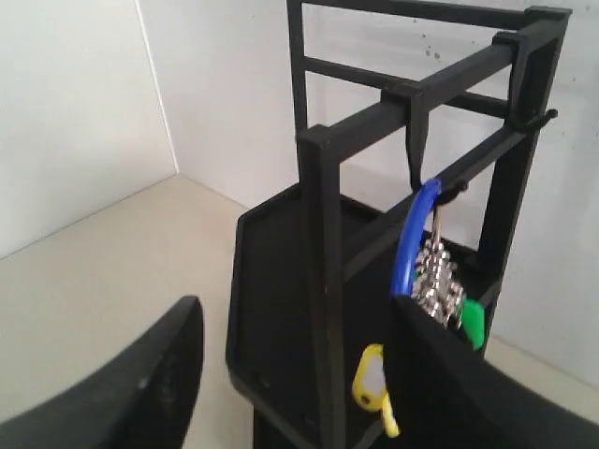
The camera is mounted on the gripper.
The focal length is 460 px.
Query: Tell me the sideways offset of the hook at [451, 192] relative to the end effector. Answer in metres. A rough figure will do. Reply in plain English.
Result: 0.07 meters to the right.
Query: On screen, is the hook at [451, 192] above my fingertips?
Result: Yes.
